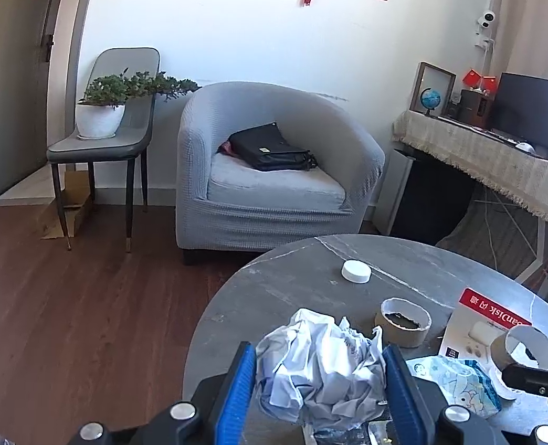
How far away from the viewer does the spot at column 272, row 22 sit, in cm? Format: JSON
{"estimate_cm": 134.5}

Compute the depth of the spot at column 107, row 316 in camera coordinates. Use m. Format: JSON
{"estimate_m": 0.895}

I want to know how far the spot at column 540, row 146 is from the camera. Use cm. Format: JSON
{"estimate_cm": 107.9}

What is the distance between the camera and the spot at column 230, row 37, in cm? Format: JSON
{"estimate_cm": 135.6}

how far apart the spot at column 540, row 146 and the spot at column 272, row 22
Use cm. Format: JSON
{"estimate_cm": 138.0}

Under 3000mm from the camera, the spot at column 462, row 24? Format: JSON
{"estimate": true}

